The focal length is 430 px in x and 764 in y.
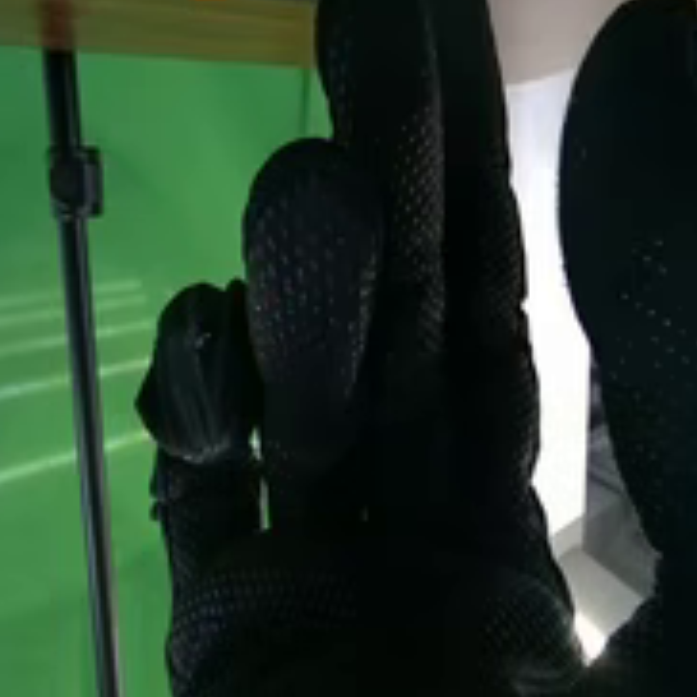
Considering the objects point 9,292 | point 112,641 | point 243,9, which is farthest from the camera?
point 9,292

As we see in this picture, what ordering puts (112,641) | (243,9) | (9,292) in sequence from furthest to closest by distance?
1. (9,292)
2. (112,641)
3. (243,9)

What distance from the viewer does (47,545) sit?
41.91 inches

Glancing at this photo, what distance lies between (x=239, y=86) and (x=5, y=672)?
0.974 metres

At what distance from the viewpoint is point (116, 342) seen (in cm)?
106.8

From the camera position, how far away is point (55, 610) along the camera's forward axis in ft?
3.580

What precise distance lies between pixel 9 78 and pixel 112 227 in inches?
10.09

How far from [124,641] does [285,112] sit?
2.989 feet

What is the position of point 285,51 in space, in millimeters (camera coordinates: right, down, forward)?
(-51, -136, 349)

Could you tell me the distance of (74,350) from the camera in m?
0.354

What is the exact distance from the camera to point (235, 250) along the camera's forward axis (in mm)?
1189

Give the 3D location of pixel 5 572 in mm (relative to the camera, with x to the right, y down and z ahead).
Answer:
(-794, 292, 1028)

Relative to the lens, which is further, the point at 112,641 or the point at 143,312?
the point at 143,312

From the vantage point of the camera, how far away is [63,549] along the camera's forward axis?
108.2 cm

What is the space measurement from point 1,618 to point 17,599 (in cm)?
3.4

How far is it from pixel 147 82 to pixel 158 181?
134 mm

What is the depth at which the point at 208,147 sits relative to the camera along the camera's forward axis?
1.120 metres

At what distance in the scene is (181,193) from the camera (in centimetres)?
109.9

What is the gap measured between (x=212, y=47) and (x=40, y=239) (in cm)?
88.2

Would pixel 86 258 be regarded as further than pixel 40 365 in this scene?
No

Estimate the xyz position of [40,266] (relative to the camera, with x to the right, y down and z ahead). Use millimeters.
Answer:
(-697, -105, 986)

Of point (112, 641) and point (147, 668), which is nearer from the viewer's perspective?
point (112, 641)

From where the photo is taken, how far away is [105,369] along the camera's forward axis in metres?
1.062
